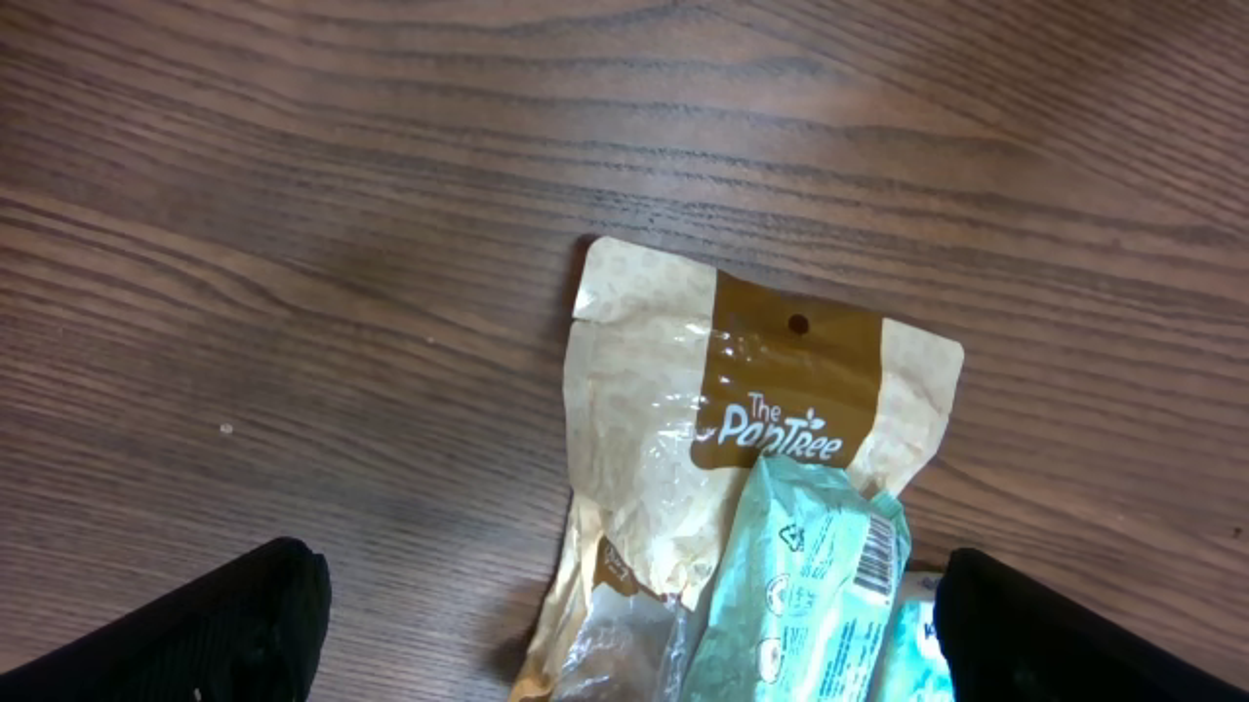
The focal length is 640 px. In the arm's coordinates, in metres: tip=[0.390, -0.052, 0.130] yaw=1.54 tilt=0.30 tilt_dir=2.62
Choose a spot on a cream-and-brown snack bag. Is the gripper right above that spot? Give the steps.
Cream-and-brown snack bag: pixel (726, 369)
Going straight down, the gripper lands at: (574, 396)
Error right in the picture ≈ 0.049 m
Error up in the picture ≈ 0.009 m
Picture right, in the arm's axes = (cos(yaw), sin(yaw)) = (cos(1.54), sin(1.54)) = (0.031, 1.000)
Picture up, in the arm's axes = (-sin(yaw), cos(yaw)) = (-1.000, 0.031)
Move = error right × picture right + error up × picture up = 0.049 × (0.031, 1.000) + 0.009 × (-1.000, 0.031) = (-0.007, 0.049) m
New position = tip + move = (0.390, -0.052) + (-0.007, 0.049) = (0.383, -0.003) m
Length of the move = √((-0.007)² + 0.049²) = 0.049 m
Lined up (within 0.02 m)? 0.049 ≥ 0.02, so no
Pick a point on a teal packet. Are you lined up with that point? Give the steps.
Teal packet: pixel (816, 552)
Going straight down, the gripper lands at: (574, 396)
Error right in the picture ≈ 0.076 m
Error up in the picture ≈ -0.049 m
Picture right, in the arm's axes = (cos(yaw), sin(yaw)) = (cos(1.54), sin(1.54)) = (0.031, 1.000)
Picture up, in the arm's axes = (-sin(yaw), cos(yaw)) = (-1.000, 0.031)
Move = error right × picture right + error up × picture up = 0.076 × (0.031, 1.000) + (-0.049) × (-1.000, 0.031) = (0.051, 0.074) m
New position = tip + move = (0.390, -0.052) + (0.051, 0.074) = (0.441, 0.022) m
Length of the move = √(0.051² + 0.074²) = 0.090 m
Lined up (within 0.02 m)? 0.090 ≥ 0.02, so no
